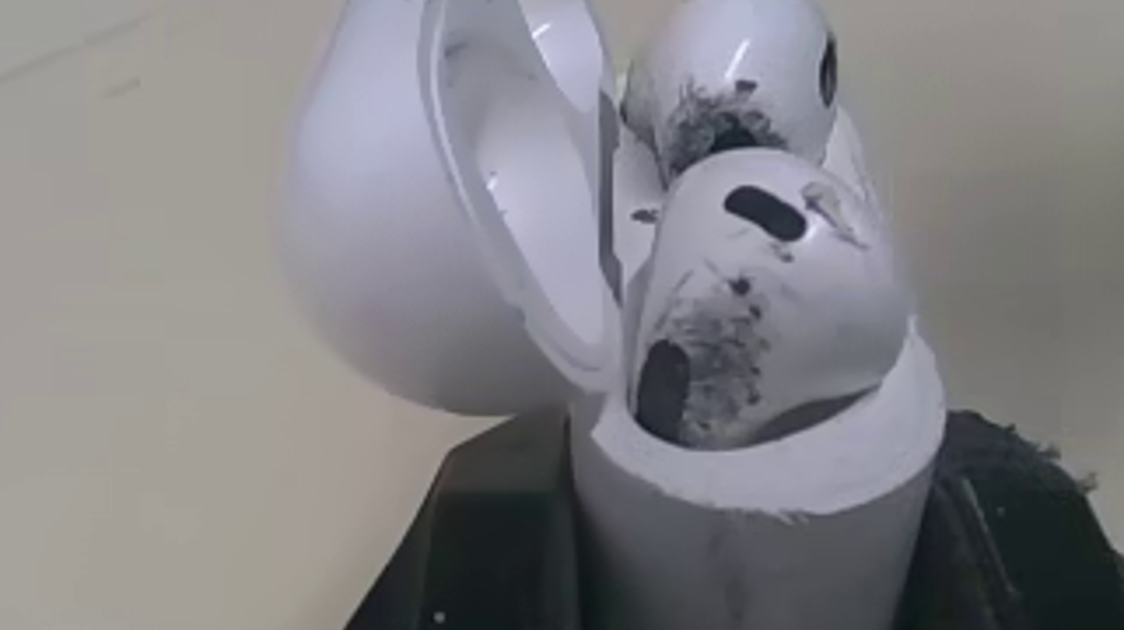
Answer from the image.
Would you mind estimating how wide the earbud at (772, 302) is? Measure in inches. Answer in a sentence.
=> My estimate is 0.6 inches.
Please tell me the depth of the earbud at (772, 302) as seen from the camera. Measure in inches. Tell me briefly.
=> About 2.7 inches from the camera.
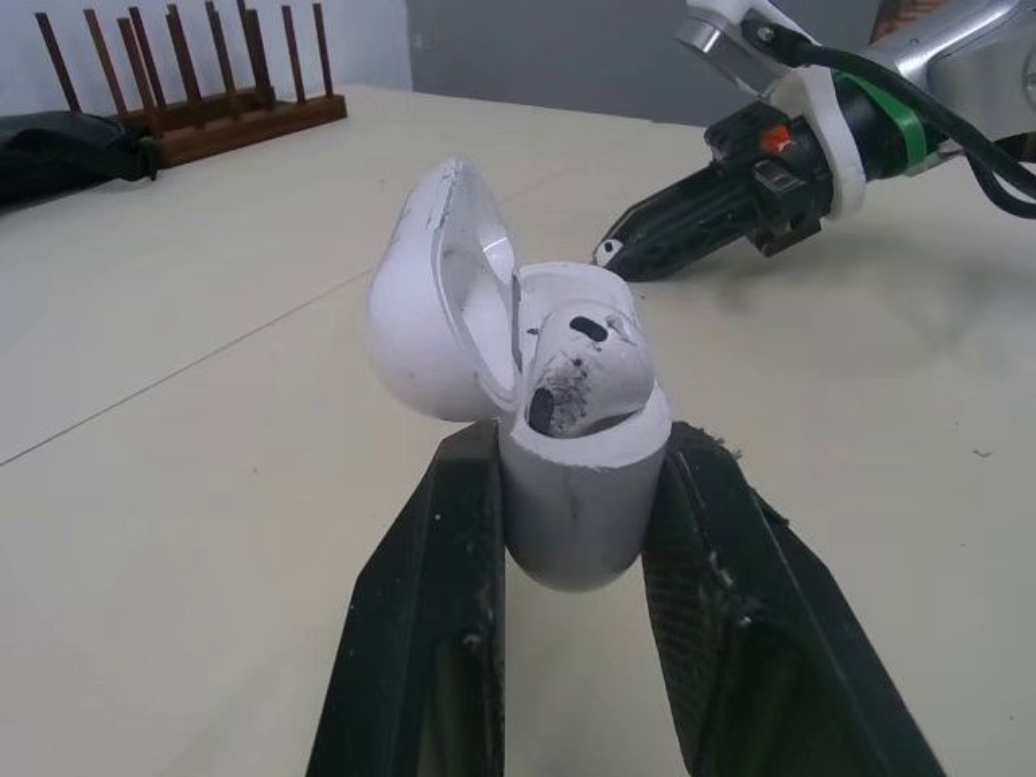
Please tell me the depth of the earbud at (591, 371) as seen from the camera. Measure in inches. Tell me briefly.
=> About 2.8 inches from the camera.
